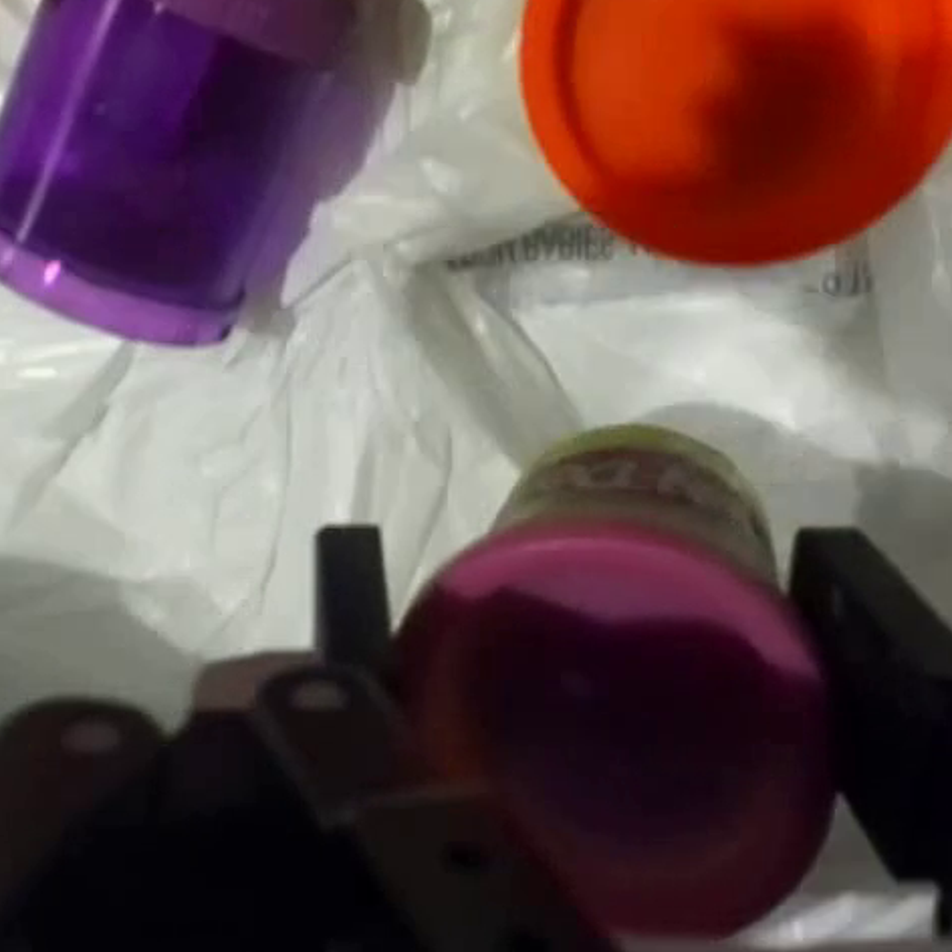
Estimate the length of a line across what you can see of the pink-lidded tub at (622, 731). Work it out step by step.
Physical size: about 4.5 cm
Edges: (491, 533), (824, 844)
Size in pixels = sqrt((824 - 491)^2 + (844 - 533)^2) = 456 px
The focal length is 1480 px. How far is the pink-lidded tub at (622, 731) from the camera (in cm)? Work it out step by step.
Depth = focal length * physical size / size in pixels = 1480 * 4.5 / 456 = 14.6 cm
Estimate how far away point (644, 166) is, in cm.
18.4
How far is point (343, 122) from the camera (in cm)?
22.2
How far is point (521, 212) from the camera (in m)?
0.230
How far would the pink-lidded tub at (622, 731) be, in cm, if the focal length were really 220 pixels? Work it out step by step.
Depth = focal length * physical size / size in pixels = 220 * 4.5 / 456 = 2.2 cm
